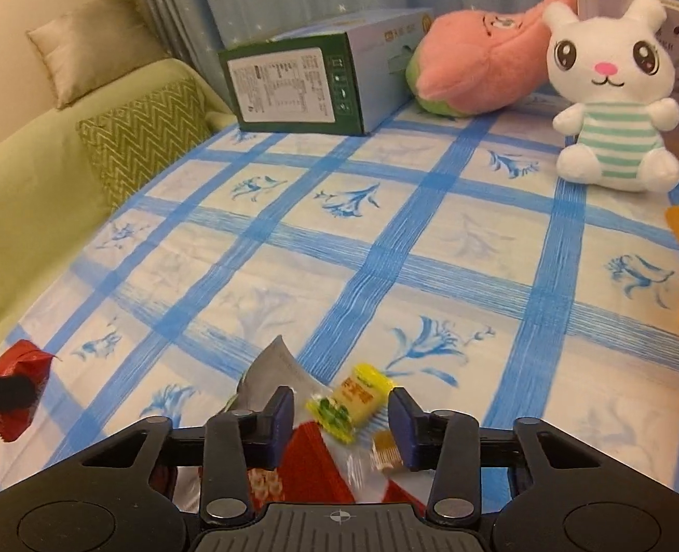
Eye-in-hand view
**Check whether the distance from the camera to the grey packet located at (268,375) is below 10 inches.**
yes

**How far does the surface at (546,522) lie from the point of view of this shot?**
Somewhere near 1.8 inches.

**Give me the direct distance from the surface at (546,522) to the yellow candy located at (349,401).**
Roughly 5.9 inches.

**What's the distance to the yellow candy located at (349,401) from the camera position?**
Estimated at 7.5 inches.

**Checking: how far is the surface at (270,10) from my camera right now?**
Around 35.4 inches.

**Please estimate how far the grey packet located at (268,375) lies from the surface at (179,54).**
My estimate is 57.0 inches.

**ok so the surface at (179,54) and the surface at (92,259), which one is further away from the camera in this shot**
Probably the surface at (179,54).

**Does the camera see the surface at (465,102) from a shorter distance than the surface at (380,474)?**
no

